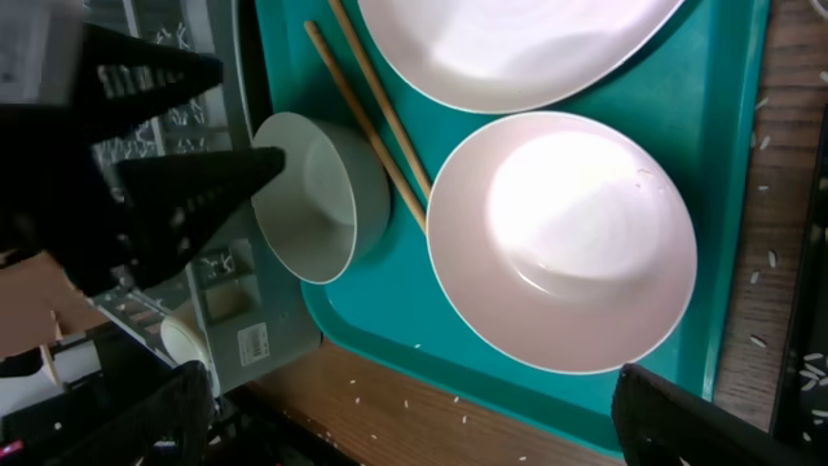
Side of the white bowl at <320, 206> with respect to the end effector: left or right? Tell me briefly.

For alignment with the white bowl at <320, 206>, the direction of travel is left.

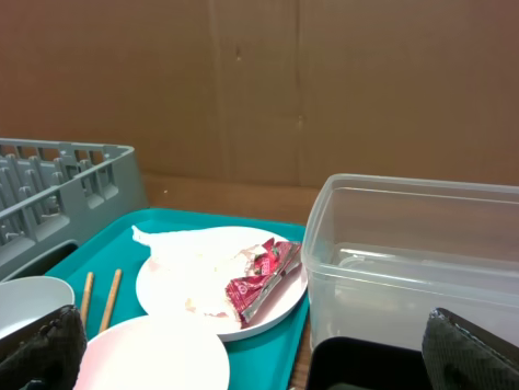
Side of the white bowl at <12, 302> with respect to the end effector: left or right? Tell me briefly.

For alignment with the white bowl at <12, 302>, the direction of travel is left.

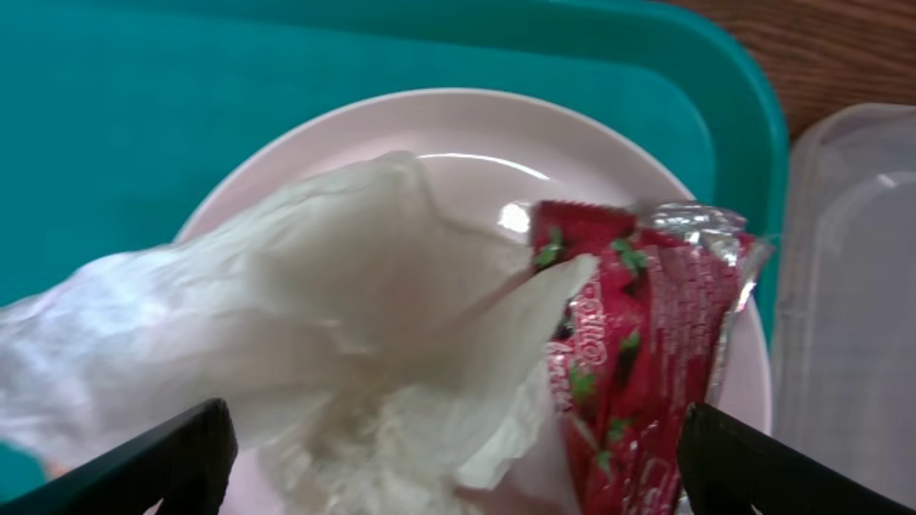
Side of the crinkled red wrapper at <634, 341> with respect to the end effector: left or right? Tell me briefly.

For alignment with the crinkled red wrapper at <634, 341>, the direction of travel is right.

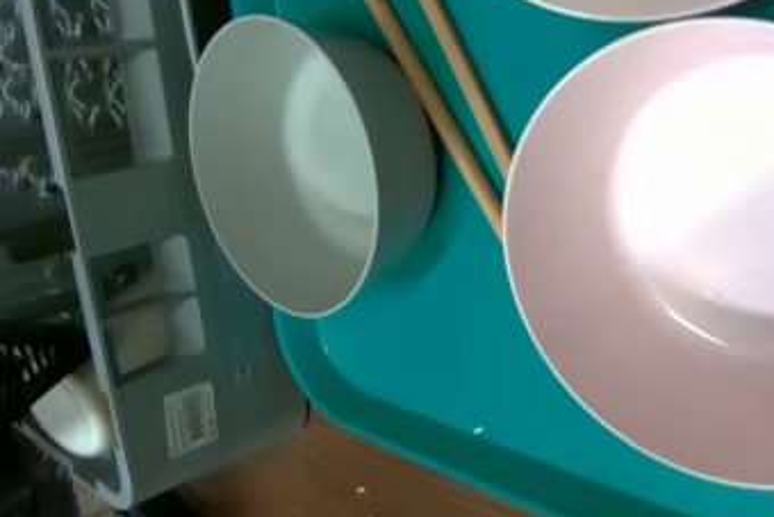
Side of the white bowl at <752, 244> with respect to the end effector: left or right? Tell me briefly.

For alignment with the white bowl at <752, 244>, the direction of travel is right.

